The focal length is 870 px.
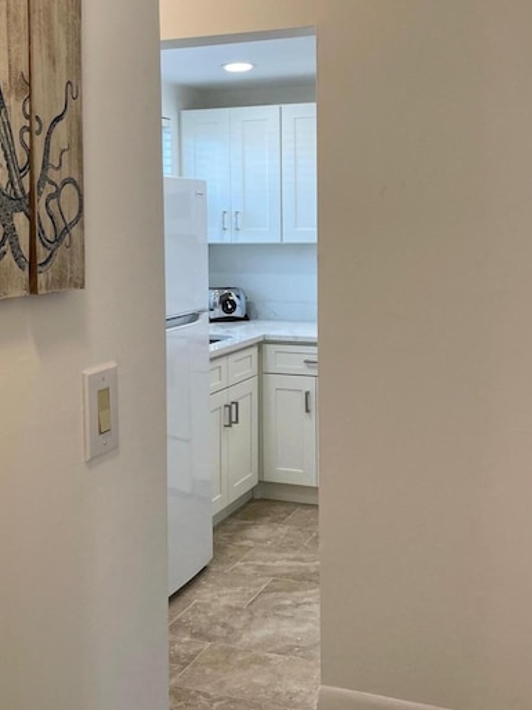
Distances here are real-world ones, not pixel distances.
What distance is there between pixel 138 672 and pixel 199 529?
2419mm

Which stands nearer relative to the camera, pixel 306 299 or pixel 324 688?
pixel 324 688

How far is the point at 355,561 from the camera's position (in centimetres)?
264

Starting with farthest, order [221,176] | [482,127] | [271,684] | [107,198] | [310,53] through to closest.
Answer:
[221,176] > [310,53] > [271,684] > [482,127] > [107,198]

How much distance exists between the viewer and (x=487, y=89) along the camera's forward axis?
7.52ft

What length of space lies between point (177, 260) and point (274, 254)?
80.1 inches

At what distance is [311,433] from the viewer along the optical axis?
466cm

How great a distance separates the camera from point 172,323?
3.41 m

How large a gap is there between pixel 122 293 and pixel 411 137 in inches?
56.3

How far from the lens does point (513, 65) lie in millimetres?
2257

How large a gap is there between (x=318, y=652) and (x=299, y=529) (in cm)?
130

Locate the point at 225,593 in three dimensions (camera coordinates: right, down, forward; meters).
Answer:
(-0.16, 0.95, 3.60)

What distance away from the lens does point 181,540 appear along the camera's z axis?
3.55 m

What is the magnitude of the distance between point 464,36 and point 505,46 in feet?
0.37

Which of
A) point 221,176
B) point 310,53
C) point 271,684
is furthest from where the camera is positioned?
point 221,176

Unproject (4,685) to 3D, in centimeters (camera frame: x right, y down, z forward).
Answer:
(-29, 37, 101)

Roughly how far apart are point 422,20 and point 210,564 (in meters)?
2.52

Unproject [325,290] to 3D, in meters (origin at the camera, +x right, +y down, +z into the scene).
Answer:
(0.18, -0.19, 2.56)

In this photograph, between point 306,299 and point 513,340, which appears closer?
point 513,340

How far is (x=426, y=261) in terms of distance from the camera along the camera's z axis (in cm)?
243

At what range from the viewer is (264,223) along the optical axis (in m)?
5.16

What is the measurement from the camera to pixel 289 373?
467 cm

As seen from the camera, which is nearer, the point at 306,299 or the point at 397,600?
the point at 397,600
